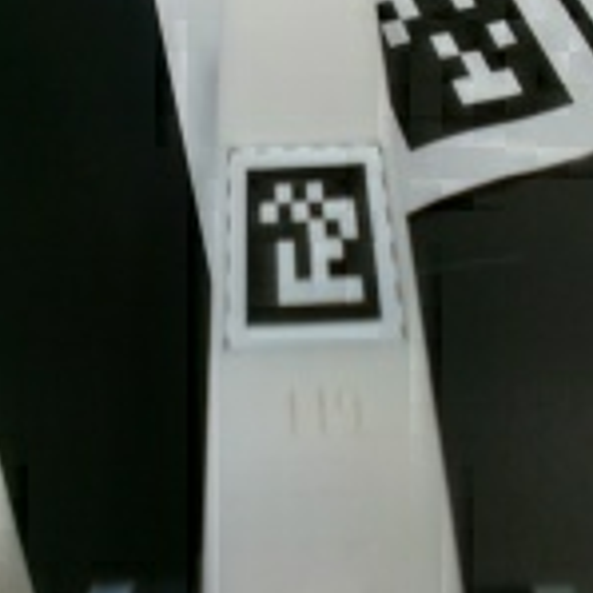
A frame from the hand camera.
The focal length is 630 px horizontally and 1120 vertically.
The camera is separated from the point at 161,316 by 13.0 cm.
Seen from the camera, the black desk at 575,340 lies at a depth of 13.4 cm.
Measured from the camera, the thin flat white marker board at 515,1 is 18.6 cm away.
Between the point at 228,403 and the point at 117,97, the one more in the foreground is the point at 228,403.
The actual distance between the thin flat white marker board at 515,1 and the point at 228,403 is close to 13.8 cm.
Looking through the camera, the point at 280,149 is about 10.4 cm away.
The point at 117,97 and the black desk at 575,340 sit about 11.2 cm from each other.
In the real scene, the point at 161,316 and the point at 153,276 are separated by 0.7 cm, point to point.
